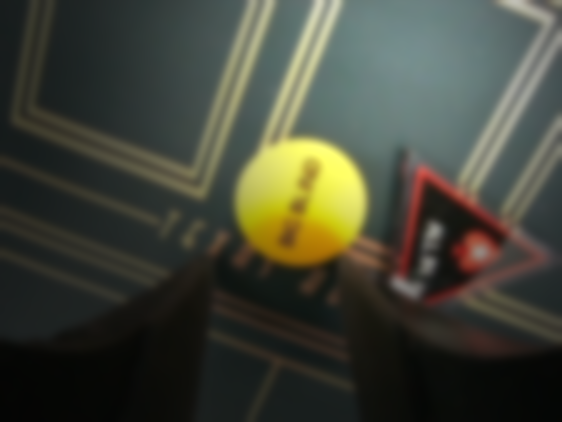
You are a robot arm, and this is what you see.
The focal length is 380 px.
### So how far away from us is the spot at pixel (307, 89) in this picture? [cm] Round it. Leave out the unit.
13

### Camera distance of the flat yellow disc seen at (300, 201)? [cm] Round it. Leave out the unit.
14

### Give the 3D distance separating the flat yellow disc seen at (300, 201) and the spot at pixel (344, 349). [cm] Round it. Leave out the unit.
7

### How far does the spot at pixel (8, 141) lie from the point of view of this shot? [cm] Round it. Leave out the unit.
15

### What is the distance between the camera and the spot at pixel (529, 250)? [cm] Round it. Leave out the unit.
14

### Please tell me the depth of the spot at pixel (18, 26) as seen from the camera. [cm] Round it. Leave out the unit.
13

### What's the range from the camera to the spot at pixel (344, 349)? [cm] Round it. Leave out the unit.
16

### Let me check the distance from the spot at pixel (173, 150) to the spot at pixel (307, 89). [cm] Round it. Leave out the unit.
5

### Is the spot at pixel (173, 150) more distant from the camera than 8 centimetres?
yep

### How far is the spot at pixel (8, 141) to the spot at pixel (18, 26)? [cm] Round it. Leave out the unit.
4

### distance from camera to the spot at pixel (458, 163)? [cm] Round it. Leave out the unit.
14

